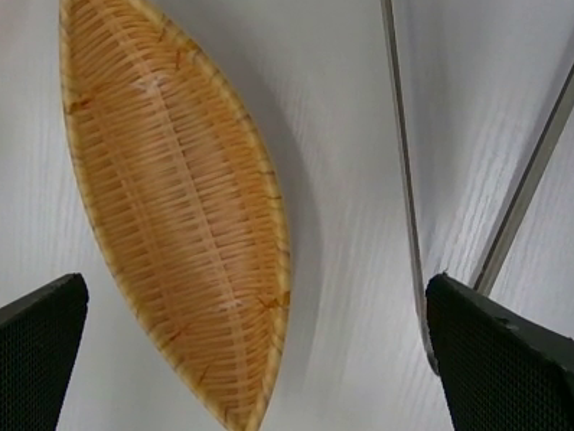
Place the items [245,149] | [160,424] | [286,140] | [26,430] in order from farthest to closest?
[160,424], [286,140], [245,149], [26,430]

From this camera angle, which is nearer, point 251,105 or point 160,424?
point 251,105

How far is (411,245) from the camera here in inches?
11.73

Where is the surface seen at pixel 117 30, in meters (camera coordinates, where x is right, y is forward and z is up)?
(-0.087, 0.285, 0.095)

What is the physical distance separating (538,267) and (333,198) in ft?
0.36

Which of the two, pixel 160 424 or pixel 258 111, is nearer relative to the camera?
pixel 258 111

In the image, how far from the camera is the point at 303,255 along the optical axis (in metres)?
0.31

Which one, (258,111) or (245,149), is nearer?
(245,149)

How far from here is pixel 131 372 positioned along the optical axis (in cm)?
35.4

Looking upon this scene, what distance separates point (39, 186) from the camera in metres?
0.34

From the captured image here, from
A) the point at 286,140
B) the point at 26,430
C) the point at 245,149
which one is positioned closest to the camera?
the point at 26,430

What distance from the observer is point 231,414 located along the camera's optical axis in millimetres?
292

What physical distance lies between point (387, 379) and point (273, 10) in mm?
209

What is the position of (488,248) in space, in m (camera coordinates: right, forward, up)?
(0.102, 0.291, -0.017)

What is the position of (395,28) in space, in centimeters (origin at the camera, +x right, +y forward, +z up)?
(5.3, 27.9, 9.2)

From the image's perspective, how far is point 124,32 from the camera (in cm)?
28.6

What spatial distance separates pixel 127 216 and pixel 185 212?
3.2 cm

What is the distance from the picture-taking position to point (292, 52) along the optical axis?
292 millimetres

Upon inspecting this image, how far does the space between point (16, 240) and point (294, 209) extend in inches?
7.21

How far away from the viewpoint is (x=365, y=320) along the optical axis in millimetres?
313

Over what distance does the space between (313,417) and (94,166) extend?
19.0 centimetres

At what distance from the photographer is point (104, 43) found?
0.29m
